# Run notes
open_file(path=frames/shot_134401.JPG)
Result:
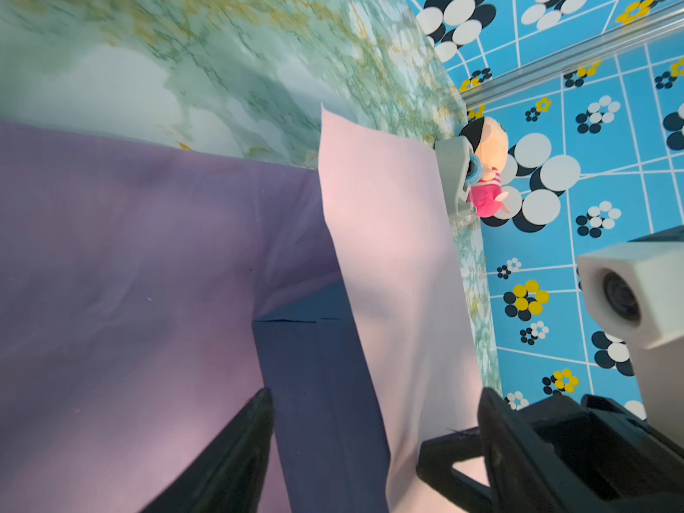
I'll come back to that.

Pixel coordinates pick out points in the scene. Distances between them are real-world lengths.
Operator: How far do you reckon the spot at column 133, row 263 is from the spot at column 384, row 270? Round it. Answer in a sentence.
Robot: The segment joining the spot at column 133, row 263 and the spot at column 384, row 270 has a length of 4 inches.
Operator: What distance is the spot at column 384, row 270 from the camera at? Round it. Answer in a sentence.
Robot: The depth at the spot at column 384, row 270 is 5 inches.
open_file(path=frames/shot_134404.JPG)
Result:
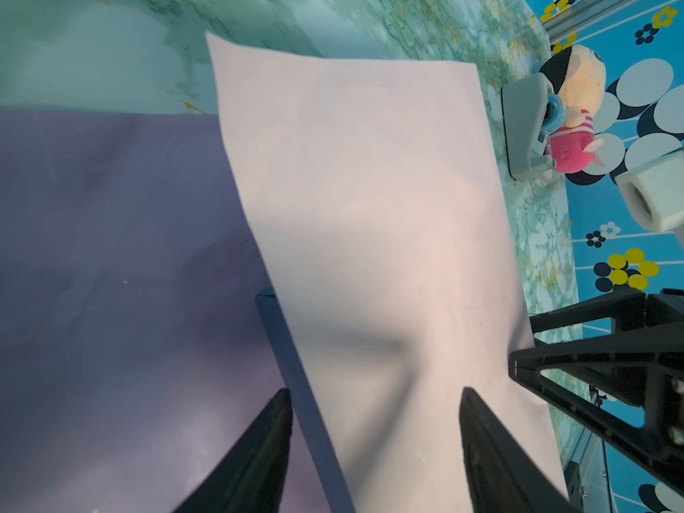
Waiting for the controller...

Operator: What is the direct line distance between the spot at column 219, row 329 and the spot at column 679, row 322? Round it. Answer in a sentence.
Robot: The segment joining the spot at column 219, row 329 and the spot at column 679, row 322 has a length of 8 inches.
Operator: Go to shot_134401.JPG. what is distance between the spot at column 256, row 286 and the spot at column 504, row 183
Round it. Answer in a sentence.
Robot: distance from the spot at column 256, row 286 to the spot at column 504, row 183 is roughly 27 inches
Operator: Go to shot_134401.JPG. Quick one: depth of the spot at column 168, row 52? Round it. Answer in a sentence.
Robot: The distance from the camera to the spot at column 168, row 52 is 5 inches.
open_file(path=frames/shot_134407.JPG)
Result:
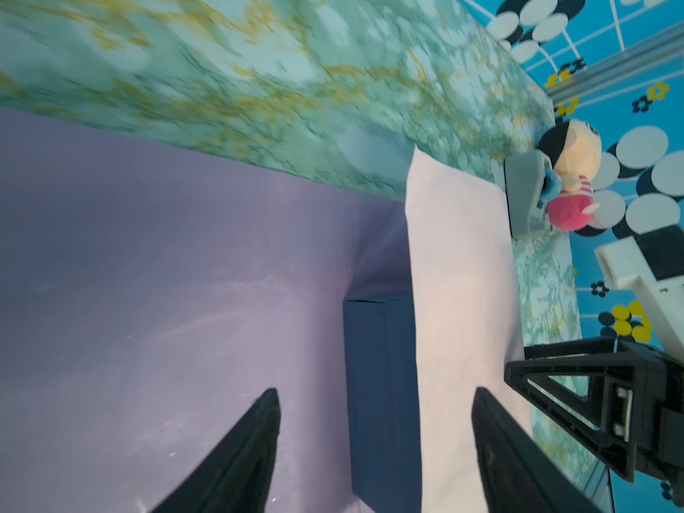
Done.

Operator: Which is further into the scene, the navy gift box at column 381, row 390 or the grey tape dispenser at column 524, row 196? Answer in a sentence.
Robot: Measured from the camera, the farther of the navy gift box at column 381, row 390 and the grey tape dispenser at column 524, row 196 is the grey tape dispenser.
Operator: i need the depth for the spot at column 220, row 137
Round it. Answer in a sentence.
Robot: In this image, the depth of the spot at column 220, row 137 is roughly 7 inches.
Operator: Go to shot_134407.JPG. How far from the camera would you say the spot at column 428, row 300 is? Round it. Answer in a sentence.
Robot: Looking through the camera, the spot at column 428, row 300 is about 6 inches away.
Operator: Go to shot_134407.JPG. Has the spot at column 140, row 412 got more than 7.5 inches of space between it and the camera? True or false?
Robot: false
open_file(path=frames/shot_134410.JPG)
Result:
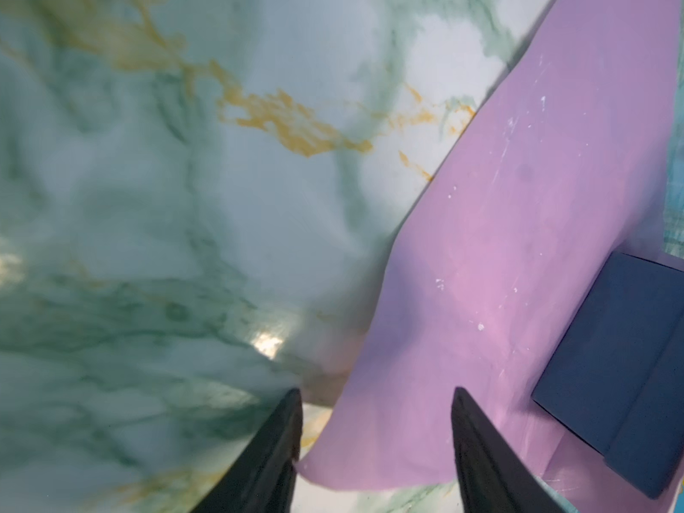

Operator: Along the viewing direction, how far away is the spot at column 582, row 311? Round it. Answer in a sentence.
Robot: The spot at column 582, row 311 sits 8 inches from the camera.
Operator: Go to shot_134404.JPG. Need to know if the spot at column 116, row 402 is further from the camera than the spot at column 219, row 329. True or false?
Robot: false
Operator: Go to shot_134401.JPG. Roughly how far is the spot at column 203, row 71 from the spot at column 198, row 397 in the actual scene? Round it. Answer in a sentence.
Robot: As the crow flies, the spot at column 203, row 71 to the spot at column 198, row 397 is 6 inches.
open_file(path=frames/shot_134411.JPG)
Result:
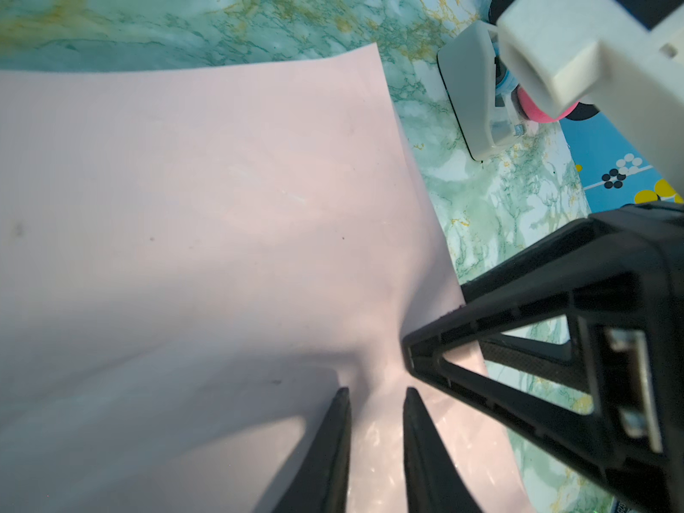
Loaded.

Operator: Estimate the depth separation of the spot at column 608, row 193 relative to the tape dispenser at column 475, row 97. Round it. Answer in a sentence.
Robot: The difference in camera distance, the spot at column 608, row 193 minus the tape dispenser at column 475, row 97, is 7 inches.
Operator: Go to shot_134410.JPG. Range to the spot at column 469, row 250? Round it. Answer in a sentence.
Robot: From the lens, the spot at column 469, row 250 is about 5 inches away.
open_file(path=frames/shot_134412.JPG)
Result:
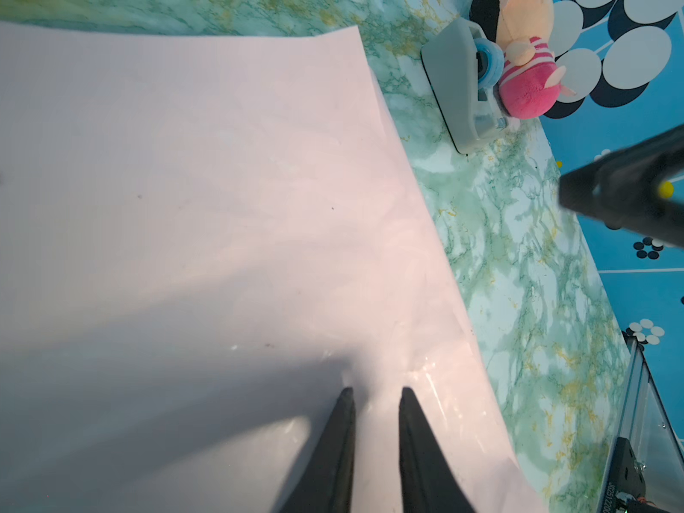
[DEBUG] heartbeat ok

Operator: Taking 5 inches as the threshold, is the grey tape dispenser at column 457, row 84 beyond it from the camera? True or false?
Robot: true
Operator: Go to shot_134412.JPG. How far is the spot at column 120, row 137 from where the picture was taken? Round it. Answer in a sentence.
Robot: The spot at column 120, row 137 appears at a camera distance of 5 inches.
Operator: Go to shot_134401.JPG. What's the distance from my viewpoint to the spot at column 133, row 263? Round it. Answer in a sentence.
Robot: The spot at column 133, row 263 is at a depth of 5 inches.
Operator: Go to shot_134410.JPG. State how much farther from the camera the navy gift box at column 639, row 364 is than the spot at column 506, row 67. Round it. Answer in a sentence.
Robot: Relative to the spot at column 506, row 67, the navy gift box at column 639, row 364 is further back by 3 inches.
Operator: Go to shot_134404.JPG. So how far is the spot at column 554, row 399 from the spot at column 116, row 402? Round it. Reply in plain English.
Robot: Straight-line distance, the spot at column 554, row 399 to the spot at column 116, row 402: 8 inches.
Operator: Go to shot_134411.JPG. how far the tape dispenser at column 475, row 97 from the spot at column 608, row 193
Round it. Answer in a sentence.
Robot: The spot at column 608, row 193 lies at a distance from the tape dispenser at column 475, row 97 of about 15 inches.
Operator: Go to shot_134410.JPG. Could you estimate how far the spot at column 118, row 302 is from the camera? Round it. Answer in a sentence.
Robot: The spot at column 118, row 302 is at a depth of 3 inches.
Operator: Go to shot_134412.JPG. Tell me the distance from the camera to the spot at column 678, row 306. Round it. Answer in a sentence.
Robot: Measured from the camera, the spot at column 678, row 306 is 17 inches away.
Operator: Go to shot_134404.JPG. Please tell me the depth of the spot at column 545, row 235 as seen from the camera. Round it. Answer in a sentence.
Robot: Relative to the camera, the spot at column 545, row 235 sits at a depth of 17 inches.
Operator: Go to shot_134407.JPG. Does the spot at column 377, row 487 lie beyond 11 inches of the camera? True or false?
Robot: false
